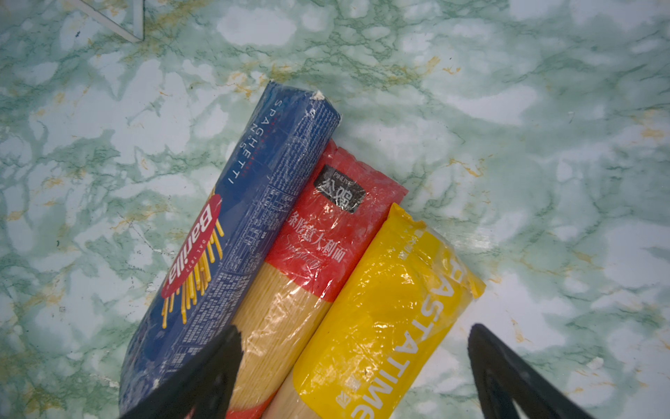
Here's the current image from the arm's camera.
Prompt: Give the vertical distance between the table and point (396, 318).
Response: 31 mm

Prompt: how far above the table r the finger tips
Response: 106 mm

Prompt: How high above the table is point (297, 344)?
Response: 25 mm

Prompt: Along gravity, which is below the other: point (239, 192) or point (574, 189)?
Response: point (574, 189)

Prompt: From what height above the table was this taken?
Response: 201 mm

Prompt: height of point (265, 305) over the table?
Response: 33 mm

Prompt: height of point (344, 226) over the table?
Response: 28 mm

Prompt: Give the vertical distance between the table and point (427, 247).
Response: 28 mm

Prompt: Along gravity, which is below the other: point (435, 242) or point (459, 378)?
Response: point (459, 378)

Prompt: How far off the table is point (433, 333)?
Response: 25 mm

